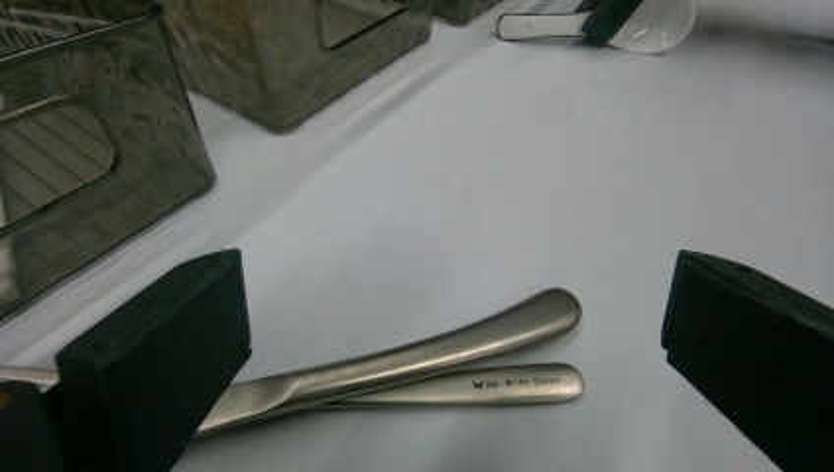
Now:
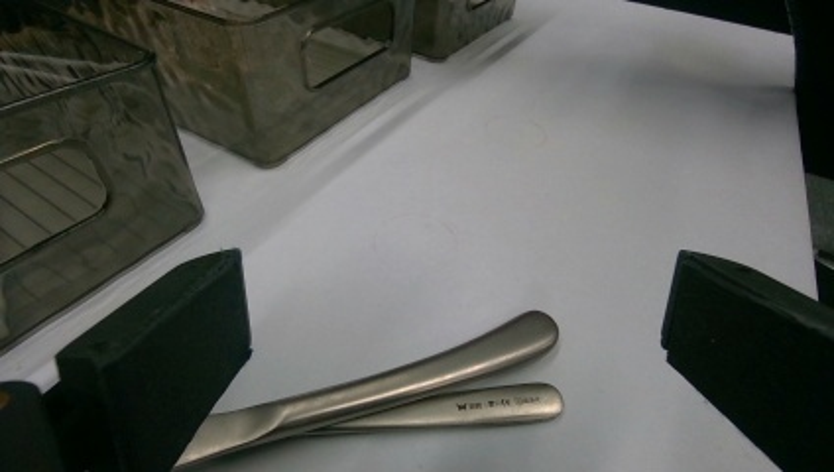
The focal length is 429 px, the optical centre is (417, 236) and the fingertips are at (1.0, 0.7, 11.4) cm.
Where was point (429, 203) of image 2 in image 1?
[448, 173]
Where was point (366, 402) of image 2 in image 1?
[380, 377]
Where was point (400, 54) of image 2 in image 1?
[420, 16]
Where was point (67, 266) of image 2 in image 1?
[78, 229]
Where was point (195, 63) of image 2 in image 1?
[206, 21]
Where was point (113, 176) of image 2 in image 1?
[120, 136]
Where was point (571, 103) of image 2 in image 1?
[601, 70]
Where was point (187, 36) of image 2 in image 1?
out of view
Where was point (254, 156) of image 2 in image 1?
[267, 121]
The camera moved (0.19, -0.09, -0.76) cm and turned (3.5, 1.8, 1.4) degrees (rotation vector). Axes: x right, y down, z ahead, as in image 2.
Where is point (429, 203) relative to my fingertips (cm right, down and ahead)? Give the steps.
Match in image 1: (448, 173)
Lens distortion: small
Without the rotation = (448, 173) rotated by (-3.5, -1.8, -1.4) degrees = (433, 199)
Disparity in x = 433 - 429 = 4 px, too small to triangulate
Depth ≈ 22.3 cm
Right of the camera = (x - centre x) * depth / focal length = (429 - 417) * 22.3 / 429 = 0.6 cm
Down from the camera = (y - centre y) * depth / focal length = (203 - 236) * 22.3 / 429 = -1.7 cm
Offset = (right, down, depth) - fingertips = (0.6, -1.7, 22.3) - (1.0, 0.7, 11.4) = (-0.4, -2.4, 10.9) cm
Would closing now pinch that exact spot? no
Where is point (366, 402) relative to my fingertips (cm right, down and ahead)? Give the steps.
Match in image 1: (380, 377)
Lens distortion: small
Without the rotation = (380, 377) rotated by (-3.5, -1.8, -1.4) degrees = (369, 408)
Disparity in y = 408 - 402 = 6 px, too small to triangulate
Depth ≈ 14.1 cm
Right of the camera = (x - centre x) * depth / focal length = (366 - 417) * 14.1 / 429 = -1.7 cm
Down from the camera = (y - centre y) * depth / focal length = (402 - 236) * 14.1 / 429 = 5.5 cm
Offset = (right, down, depth) - fingertips = (-1.7, 5.5, 14.1) - (1.0, 0.7, 11.4) = (-2.7, 4.8, 2.7) cm
Would closing now pinch that exact spot? no
